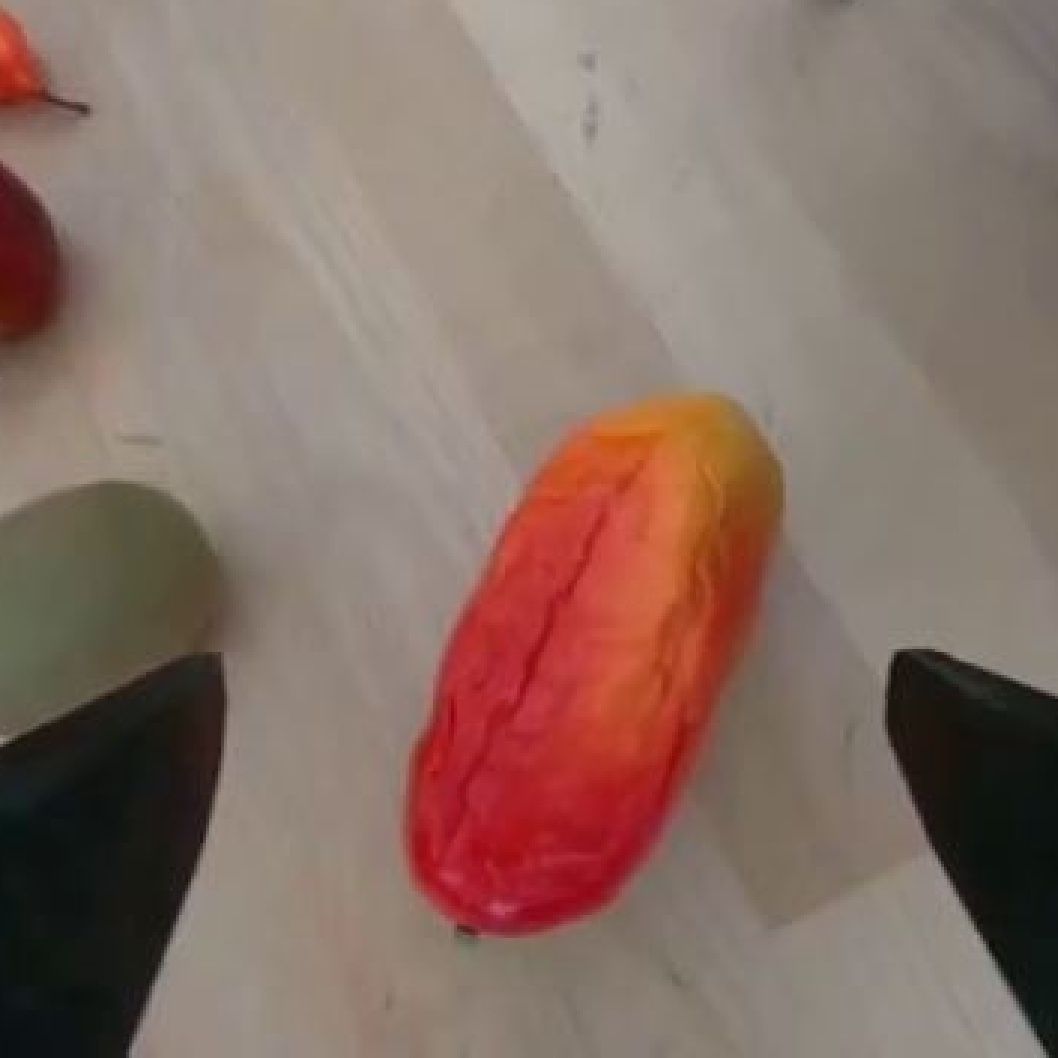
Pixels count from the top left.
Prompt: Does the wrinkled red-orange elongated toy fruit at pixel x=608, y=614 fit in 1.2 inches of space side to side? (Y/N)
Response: N

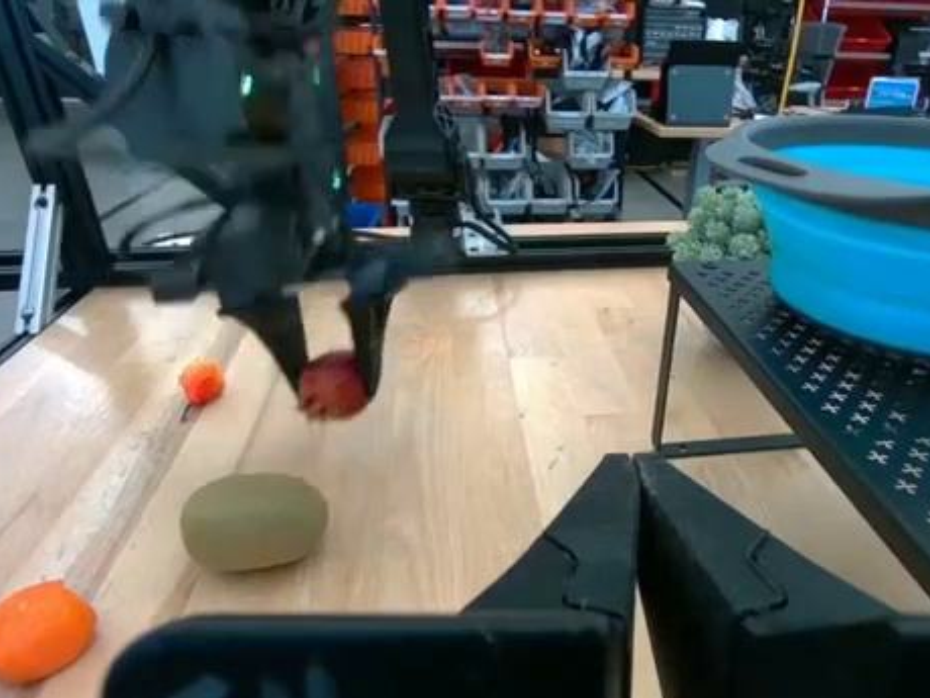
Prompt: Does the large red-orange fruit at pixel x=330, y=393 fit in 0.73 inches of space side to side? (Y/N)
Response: N

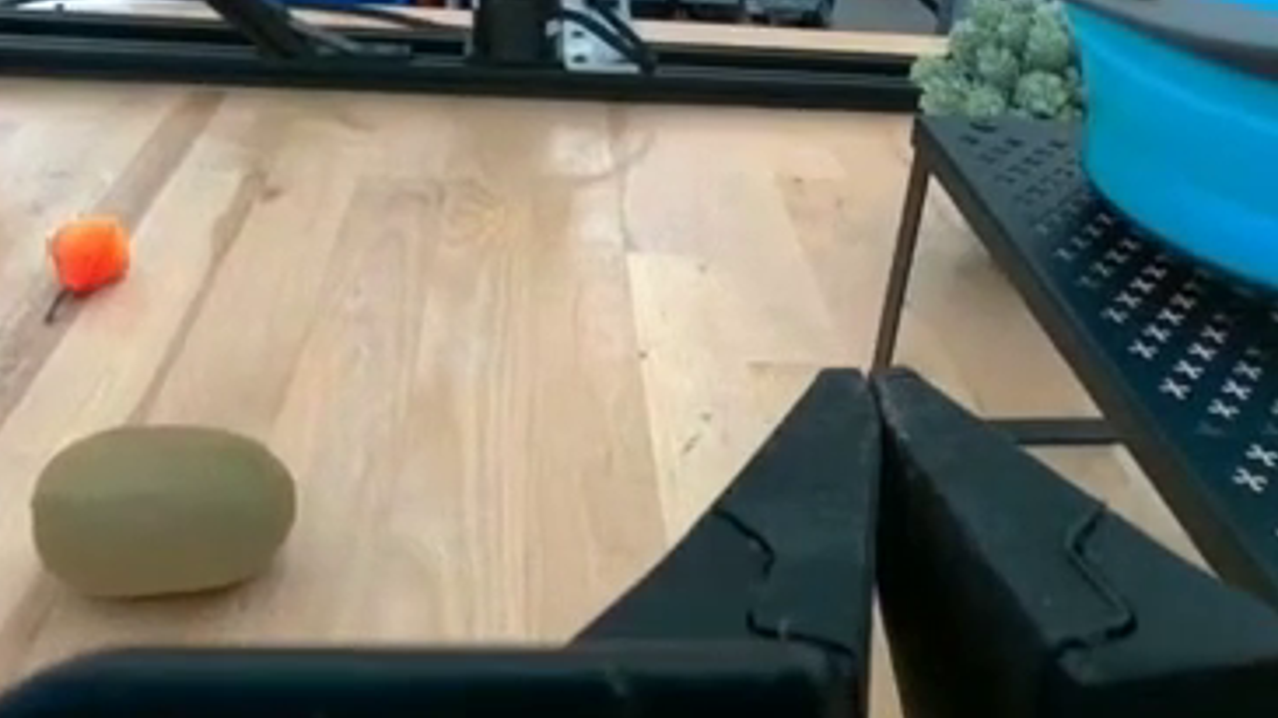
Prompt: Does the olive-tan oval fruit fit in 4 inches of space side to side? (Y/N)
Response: Y

